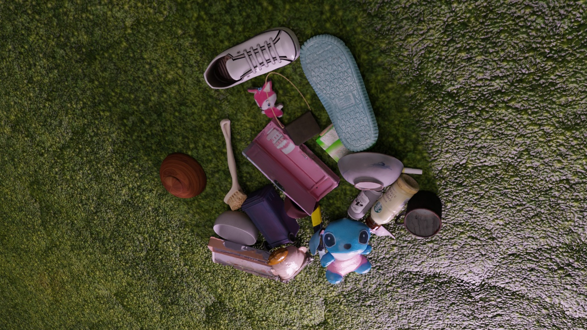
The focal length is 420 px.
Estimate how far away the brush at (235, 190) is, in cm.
114.9
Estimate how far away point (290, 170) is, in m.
0.98
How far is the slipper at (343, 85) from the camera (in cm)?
92.8
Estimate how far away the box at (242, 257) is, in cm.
130.5
